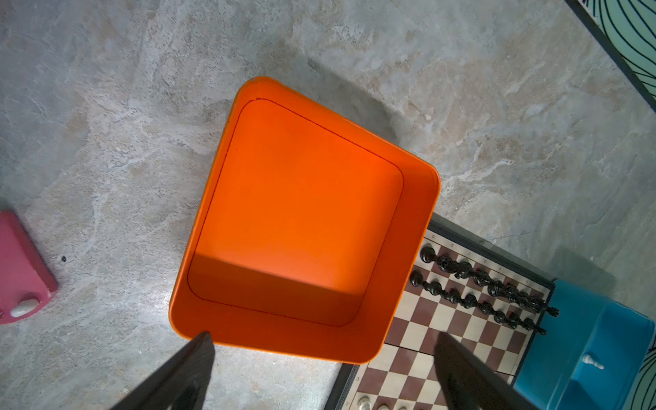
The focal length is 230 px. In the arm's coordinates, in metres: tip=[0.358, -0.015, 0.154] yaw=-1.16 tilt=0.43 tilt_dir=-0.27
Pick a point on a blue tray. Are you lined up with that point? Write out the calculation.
Blue tray: at (575, 341)
Spot straight below the gripper: (281, 245)
Gap right in the image ≈ 0.397 m
Gap up in the image ≈ -0.149 m
Image right, in the arm's axes = (cos(yaw), sin(yaw)) = (cos(-1.16), sin(-1.16)) = (0.399, -0.917)
Image up, in the arm's axes = (-sin(yaw), cos(yaw)) = (0.917, 0.399)
Move = gap right × image right + gap up × image up = 0.397 × (0.399, -0.917) + (-0.149) × (0.917, 0.399) = (0.022, -0.423) m
Goal = tip + move = (0.358, -0.015) + (0.022, -0.423) = (0.380, -0.438) m
Distance to move = √(0.022² + (-0.423)²) = 0.424 m
Lined up (within 0.02 m)? 0.424 ≥ 0.02, so no
